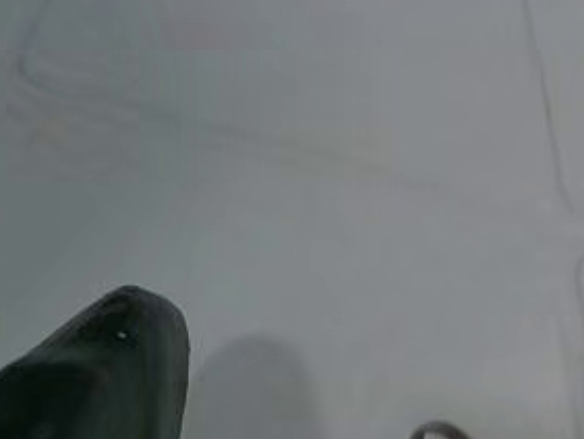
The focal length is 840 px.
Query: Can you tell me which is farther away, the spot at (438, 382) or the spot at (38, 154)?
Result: The spot at (38, 154).
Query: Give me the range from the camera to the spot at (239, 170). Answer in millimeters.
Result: Approximately 144 mm.
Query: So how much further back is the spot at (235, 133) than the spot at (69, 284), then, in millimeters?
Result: Approximately 23 mm.
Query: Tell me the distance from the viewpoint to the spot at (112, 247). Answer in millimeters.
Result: Approximately 131 mm.
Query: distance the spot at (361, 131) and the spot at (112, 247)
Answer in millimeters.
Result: Approximately 50 mm.
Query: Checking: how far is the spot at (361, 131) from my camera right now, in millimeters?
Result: Approximately 154 mm.
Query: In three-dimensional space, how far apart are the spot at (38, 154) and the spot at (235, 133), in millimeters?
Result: Approximately 32 mm.
